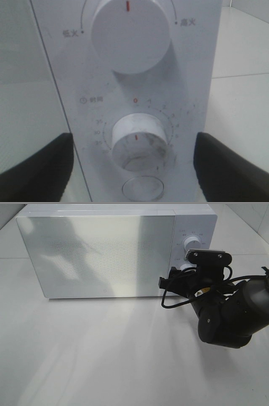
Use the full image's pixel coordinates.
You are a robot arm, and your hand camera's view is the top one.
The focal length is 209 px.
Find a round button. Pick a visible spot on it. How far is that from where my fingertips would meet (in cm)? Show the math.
Where the fingertips would meet: pixel (134, 147), depth ≈ 12.0 cm
Round button: pixel (143, 187), depth ≈ 17.9 cm
Ahead = object depth - fingertip depth = 17.9 - 12.0 = 5.9 cm
Right of the fingertips ≈ 0.7 cm
Down from the fingertips ≈ 4.9 cm
Straight-line distance = √(ahead² + right² + down²) = √(5.9² + 0.7² + 4.9²) = 7.7 cm
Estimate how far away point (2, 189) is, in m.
0.065
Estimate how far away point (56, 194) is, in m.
0.096
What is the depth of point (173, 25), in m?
0.109
